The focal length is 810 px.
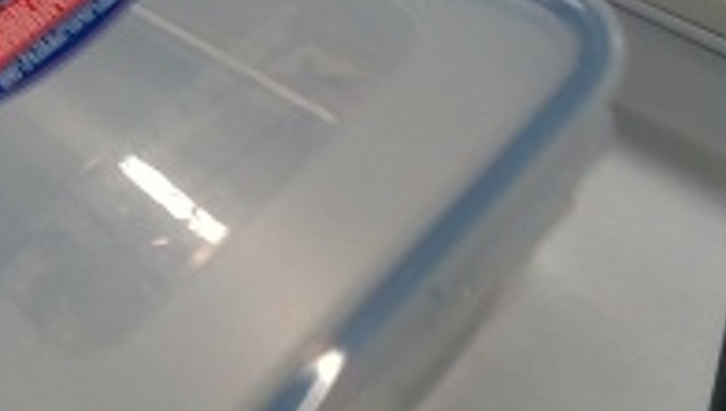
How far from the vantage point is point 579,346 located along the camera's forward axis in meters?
0.177

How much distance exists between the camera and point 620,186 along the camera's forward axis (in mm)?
201

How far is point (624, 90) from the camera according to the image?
0.219m

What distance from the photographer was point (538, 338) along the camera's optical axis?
17.9 centimetres

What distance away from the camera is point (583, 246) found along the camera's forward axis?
19.2 centimetres

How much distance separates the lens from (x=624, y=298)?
0.184 meters

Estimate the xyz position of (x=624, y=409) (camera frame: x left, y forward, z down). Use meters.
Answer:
(-0.053, 0.169, 0.042)

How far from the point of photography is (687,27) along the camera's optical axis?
0.737 feet

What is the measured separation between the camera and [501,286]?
18.7 cm

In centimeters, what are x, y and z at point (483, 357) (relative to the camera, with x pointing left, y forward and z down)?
(-2.6, 17.7, 3.3)

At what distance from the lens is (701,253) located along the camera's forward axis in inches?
7.45
